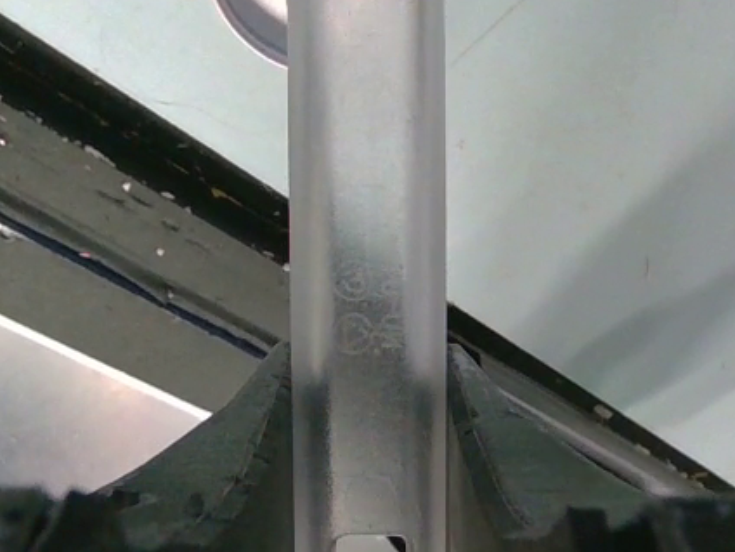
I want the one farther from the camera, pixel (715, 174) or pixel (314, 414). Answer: pixel (715, 174)
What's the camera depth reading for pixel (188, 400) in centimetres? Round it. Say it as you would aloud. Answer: forty-three centimetres
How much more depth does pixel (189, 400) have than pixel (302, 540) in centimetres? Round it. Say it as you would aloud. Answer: thirty-one centimetres
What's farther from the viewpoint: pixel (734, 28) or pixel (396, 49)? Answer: pixel (734, 28)
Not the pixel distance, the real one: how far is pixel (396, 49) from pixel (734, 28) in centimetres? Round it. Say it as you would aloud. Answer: twenty-three centimetres
